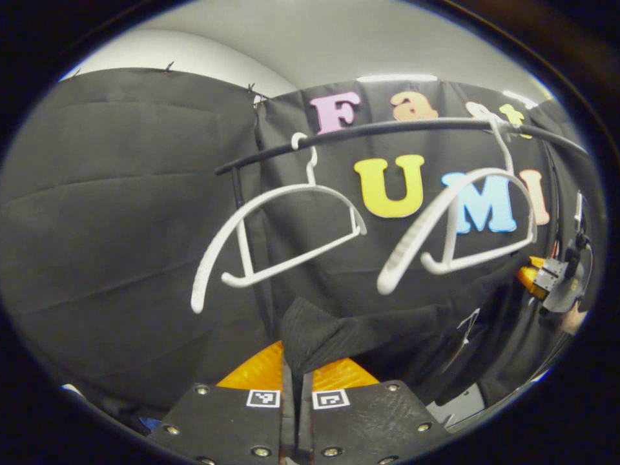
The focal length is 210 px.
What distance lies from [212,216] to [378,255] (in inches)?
30.88

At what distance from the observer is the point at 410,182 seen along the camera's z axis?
2.782 ft

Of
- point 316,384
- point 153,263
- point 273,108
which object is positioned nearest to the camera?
point 316,384

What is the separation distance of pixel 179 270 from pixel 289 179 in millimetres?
777

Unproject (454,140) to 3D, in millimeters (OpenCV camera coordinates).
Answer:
(723, -513, 733)

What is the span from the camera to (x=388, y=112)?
88.0 cm

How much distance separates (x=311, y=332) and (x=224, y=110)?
126.3cm

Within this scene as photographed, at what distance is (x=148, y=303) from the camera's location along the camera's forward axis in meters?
0.540

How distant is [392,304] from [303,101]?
140.5cm

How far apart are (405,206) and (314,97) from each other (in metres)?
0.916

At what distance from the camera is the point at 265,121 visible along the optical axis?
1.142m

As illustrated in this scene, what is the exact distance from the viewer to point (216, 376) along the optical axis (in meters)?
0.698

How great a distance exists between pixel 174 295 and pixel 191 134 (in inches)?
31.55

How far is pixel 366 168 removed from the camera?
0.941 metres

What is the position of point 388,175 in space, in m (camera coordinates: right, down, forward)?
(0.379, -0.310, 0.907)

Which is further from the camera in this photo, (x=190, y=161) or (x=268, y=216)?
(x=268, y=216)

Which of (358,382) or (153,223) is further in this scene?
(153,223)

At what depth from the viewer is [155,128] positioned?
56.8 centimetres

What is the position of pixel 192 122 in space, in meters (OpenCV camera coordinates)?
(-0.544, -0.601, 0.729)

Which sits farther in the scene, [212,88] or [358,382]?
[212,88]

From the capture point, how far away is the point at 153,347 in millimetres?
503

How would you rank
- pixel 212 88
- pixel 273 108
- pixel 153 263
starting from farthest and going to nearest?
1. pixel 273 108
2. pixel 212 88
3. pixel 153 263

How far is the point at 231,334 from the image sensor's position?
2.743 feet
